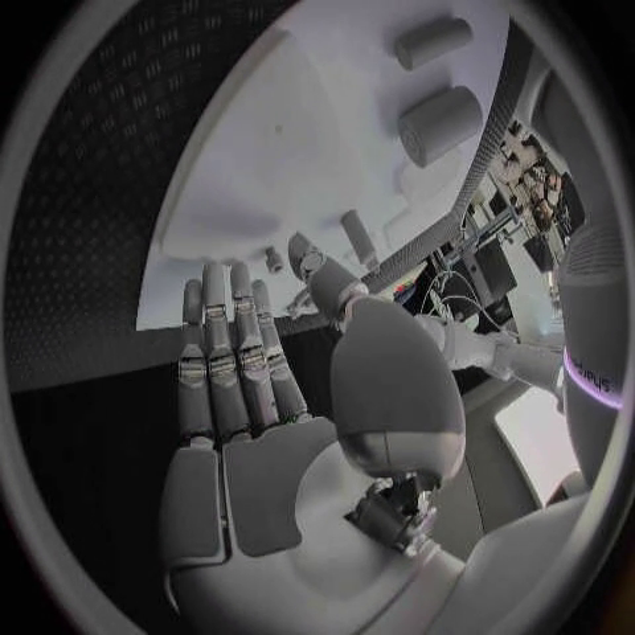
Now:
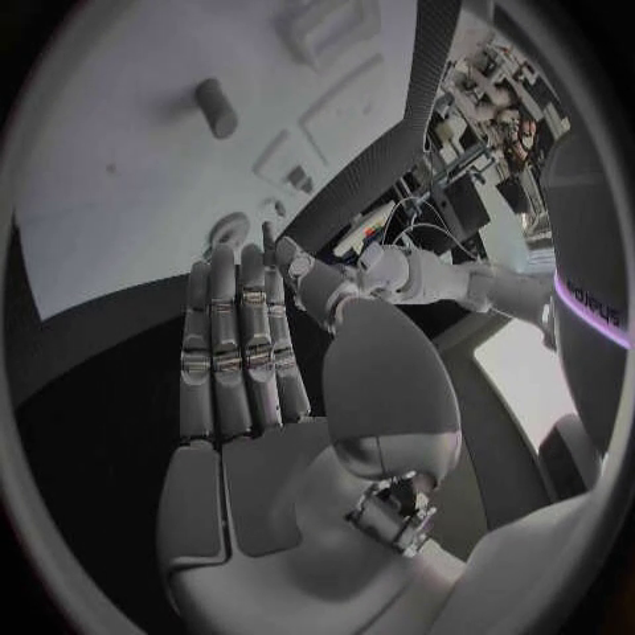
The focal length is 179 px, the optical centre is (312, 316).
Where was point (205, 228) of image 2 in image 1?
[296, 289]
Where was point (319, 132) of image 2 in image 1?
[393, 230]
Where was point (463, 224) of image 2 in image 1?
[491, 288]
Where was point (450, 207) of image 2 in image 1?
[479, 271]
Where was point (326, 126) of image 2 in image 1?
[399, 226]
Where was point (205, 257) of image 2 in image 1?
[286, 309]
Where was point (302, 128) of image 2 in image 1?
[384, 229]
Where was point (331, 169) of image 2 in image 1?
[391, 251]
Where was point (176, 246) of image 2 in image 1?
[271, 299]
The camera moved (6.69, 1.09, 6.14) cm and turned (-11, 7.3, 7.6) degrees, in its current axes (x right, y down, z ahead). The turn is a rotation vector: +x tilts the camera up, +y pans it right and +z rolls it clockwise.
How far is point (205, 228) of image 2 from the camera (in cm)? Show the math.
In image 1: (296, 289)
Lens distortion: too large to triangulate
Depth ≈ 18.5 cm
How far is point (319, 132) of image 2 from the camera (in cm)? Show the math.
In image 1: (393, 230)
Lens distortion: too large to triangulate
Depth ≈ 17.1 cm
